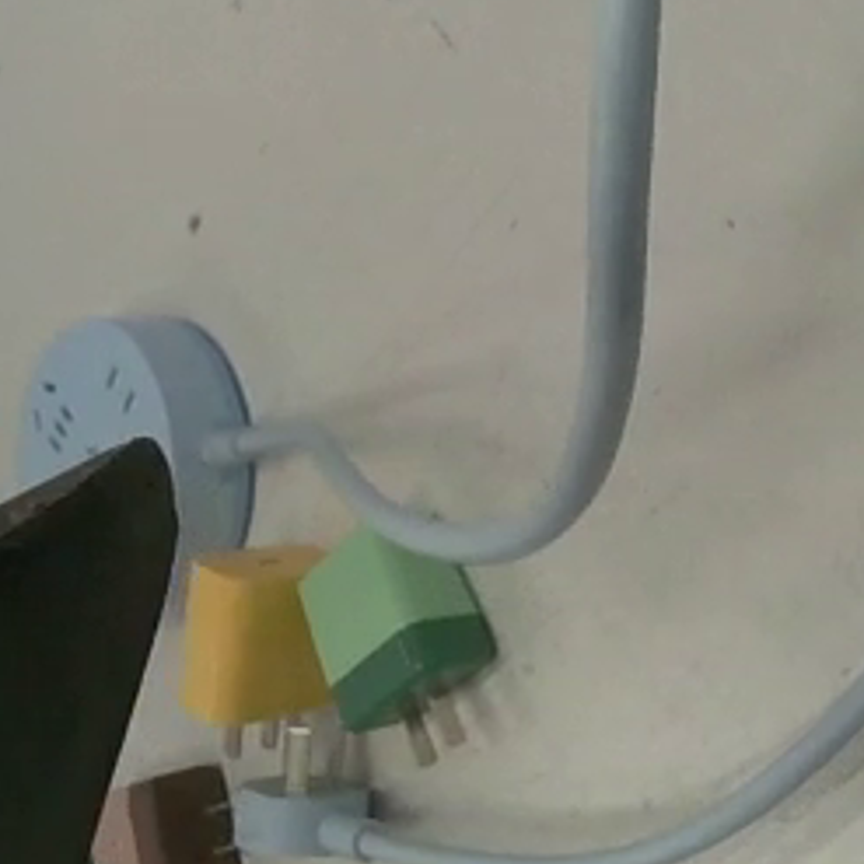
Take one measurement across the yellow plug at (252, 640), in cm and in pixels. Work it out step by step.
True span ≈ 4.8 cm
Edges: (246, 549), (259, 723)
Span in the image = sqrt((259 - 246)^2 + (723 - 549)^2) = 174 px
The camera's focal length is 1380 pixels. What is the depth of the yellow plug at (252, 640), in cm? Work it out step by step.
Depth = focal length * true span / span in the image = 1380 * 4.8 / 174 = 38.1 cm
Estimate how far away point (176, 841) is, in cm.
41.7
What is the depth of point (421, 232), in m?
0.382
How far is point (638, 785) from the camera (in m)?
0.326
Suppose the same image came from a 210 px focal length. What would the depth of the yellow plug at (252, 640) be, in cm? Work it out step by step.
Depth = focal length * true span / span in the image = 210 * 4.8 / 174 = 5.8 cm
